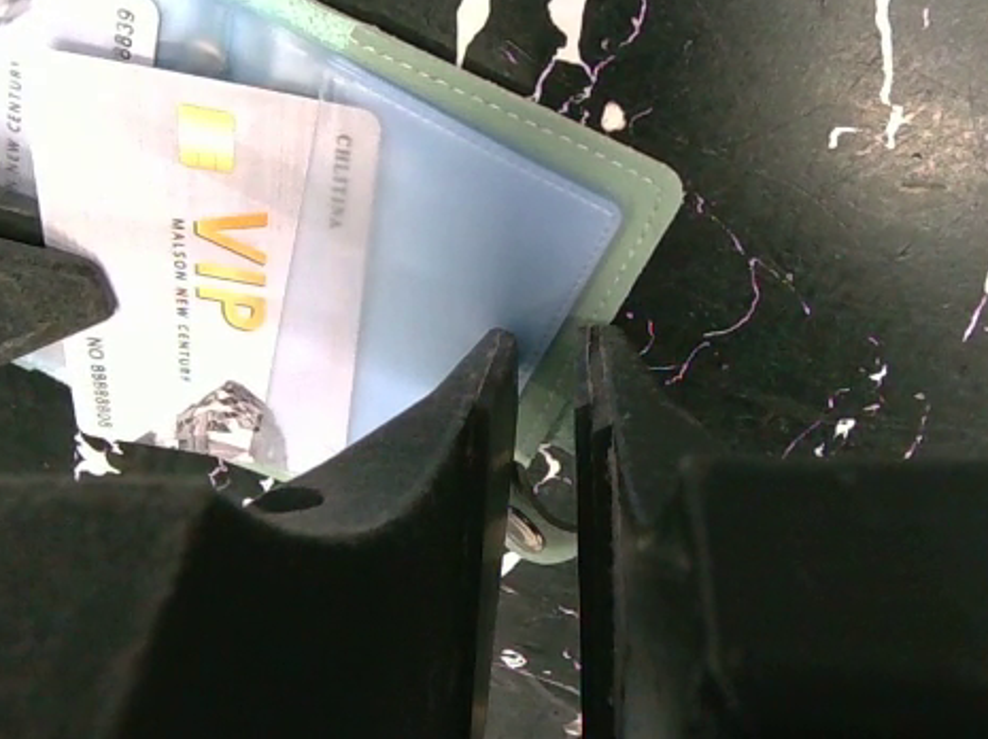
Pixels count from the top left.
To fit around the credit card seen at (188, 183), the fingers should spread 2 inches.
